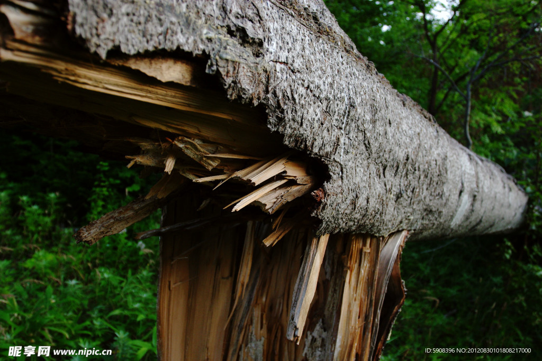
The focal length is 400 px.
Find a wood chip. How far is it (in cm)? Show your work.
Position in the image: (306, 286)
Endpoints: (291, 339), (319, 236)
Apparent size = sqrt((319 - 291)**2 + (339 - 236)**2) = 107 px
Real size ~ 17.0 cm
Distance from the camera = focal length * real size / apparent size = 400 * 17.0 / 107 = 63.6 cm
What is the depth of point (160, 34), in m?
0.41
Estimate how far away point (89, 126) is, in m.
0.54
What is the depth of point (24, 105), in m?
0.50
